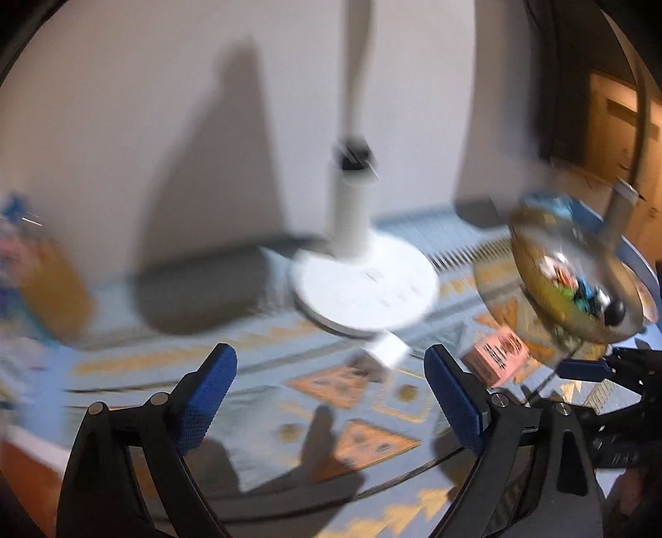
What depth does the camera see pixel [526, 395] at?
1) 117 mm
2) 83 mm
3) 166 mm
3) 166 mm

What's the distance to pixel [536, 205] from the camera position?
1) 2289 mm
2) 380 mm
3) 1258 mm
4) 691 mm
2) 380 mm

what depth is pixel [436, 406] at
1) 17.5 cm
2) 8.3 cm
1) 17.5 cm

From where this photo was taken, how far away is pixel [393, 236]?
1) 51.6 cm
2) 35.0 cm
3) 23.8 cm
2) 35.0 cm

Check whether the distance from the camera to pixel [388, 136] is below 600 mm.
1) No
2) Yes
2) Yes

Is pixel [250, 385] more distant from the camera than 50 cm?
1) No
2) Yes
1) No

